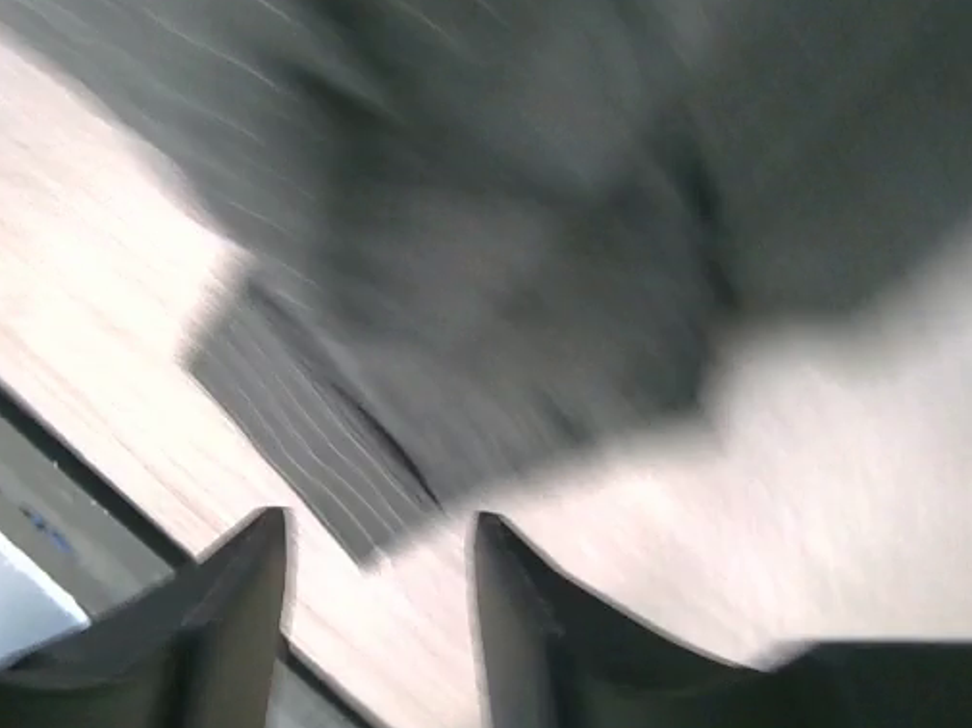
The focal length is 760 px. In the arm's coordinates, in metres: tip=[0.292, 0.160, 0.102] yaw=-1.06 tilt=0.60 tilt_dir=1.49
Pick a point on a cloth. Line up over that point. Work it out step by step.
Cloth: pixel (507, 187)
Spot straight below the gripper: (529, 362)
Offset right in the picture ≈ -0.008 m
Offset up in the picture ≈ 0.048 m
Picture right, in the arm's axes = (cos(yaw), sin(yaw)) = (cos(-1.06), sin(-1.06)) = (0.489, -0.872)
Picture up, in the arm's axes = (-sin(yaw), cos(yaw)) = (0.872, 0.489)
Move = offset right × picture right + offset up × picture up = -0.008 × (0.489, -0.872) + 0.048 × (0.872, 0.489) = (0.038, 0.030) m
New position = tip + move = (0.292, 0.160) + (0.038, 0.030) = (0.330, 0.190) m
Length of the move = √(0.038² + 0.030²) = 0.048 m
Lined up before the move (within 0.02 m)? 0.048 ≥ 0.02, so no
